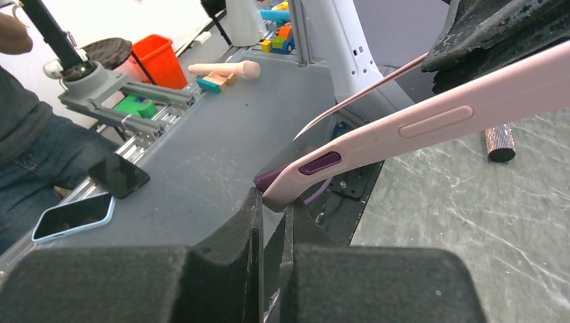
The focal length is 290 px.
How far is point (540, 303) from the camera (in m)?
0.36
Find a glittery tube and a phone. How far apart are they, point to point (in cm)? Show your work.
Glittery tube: pixel (501, 153), depth ≈ 47.9 cm
Phone: pixel (84, 214), depth ≈ 57.1 cm
Gap across the image ≈ 76.8 cm
Depth gap = 57.1 - 47.9 = 9.2 cm
Distance = √(gap across the image² + depth gap²) = √(76.8² + 9.2²) = 77.3 cm
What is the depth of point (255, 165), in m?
0.59
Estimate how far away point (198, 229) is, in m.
0.51
